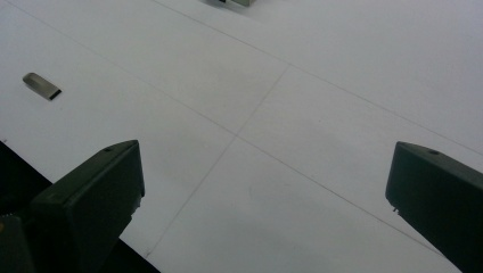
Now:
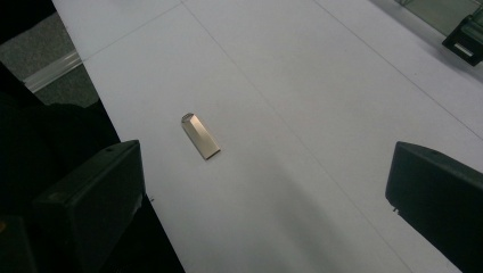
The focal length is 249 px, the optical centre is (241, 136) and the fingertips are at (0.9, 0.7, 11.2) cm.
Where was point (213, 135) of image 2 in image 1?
[53, 83]
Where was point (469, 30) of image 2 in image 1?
out of view
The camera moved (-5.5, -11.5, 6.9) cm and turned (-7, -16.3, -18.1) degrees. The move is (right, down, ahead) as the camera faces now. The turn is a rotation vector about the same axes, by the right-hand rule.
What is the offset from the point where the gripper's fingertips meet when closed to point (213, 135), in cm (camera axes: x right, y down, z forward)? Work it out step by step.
In image 1: (53, 83)
Lens distortion: small
Corrected for the turn = (53, 83) rotated by (7, 16.3, 18.1) degrees = (167, 20)
Disparity in y = 20 − 135 = -115 px
Pixels from centre = 20 − 136 = -116 px
Depth = (focal length × move down − pixels from centre × move ahead) ÷ disparity = (249 × (-11.5) − (-116) × 6.9) ÷ (-115) = (-2863.5 − (-800.4)) ÷ (-115) = -2063.1 ÷ (-115) = 17.9 cm
Right of the camera = (x − centre x) × depth ÷ focal length = (213 − 241) × 17.9 ÷ 249 = -2.0 cm
Down from the camera = (y − centre y) × depth ÷ focal length = (135 − 136) × 17.9 ÷ 249 = -0.1 cm
Offset = (right, down, depth) − fingertips = (-2.0, -0.1, 17.9) − (0.9, 0.7, 11.2) = (-2.9, -0.8, 6.7) cm
Would the fingertips close on that exact spot? no
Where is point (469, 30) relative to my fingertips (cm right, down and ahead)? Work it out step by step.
In image 1: out of view, so can't triangulate
Estimated depth ≈ 16.0 cm
Right of the camera ≈ 14.8 cm
Down from the camera ≈ -6.9 cm
Offset = (right, down, depth) − fingertips = (14.8, -6.9, 16.0) − (0.9, 0.7, 11.2) = (13.9, -7.6, 4.8) cm
Would the fingertips close on that exact spot? no
